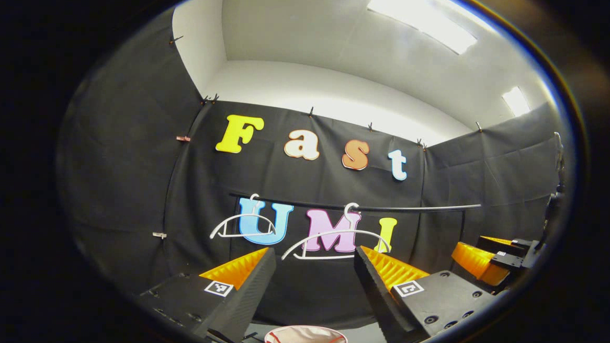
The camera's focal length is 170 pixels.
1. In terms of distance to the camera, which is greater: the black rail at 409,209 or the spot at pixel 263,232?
The spot at pixel 263,232
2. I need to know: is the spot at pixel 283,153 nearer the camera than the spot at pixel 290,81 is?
Yes
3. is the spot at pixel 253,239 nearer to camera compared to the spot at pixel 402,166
Yes
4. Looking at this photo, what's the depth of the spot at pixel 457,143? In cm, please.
82.2 centimetres
